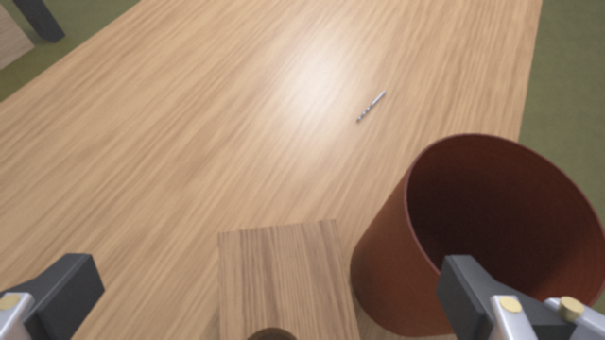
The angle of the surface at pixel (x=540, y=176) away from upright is 0 deg.
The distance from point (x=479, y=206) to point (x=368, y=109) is 0.178 m.
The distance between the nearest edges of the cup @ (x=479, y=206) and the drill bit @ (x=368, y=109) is 0.123 m.
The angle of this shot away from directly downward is 30 deg.
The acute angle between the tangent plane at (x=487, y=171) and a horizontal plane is 90 deg.
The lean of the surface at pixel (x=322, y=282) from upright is 90 deg.
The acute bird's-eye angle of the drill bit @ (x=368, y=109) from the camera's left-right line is 51 deg.
